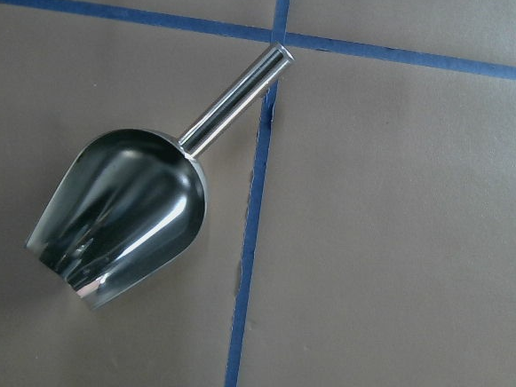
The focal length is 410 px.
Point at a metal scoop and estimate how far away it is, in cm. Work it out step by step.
Pixel: (124, 215)
Endpoints: (63, 278), (274, 44)
Span in pixels = √((274 - 63)² + (278 - 44)²) = 315 px
Actual span ≈ 23.1 cm
Distance from the camera = focal length · actual span / span in pixels = 410 · 23.1 / 315 = 30.1 cm
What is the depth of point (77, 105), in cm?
31.4
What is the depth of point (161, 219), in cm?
29.6
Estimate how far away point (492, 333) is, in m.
0.339
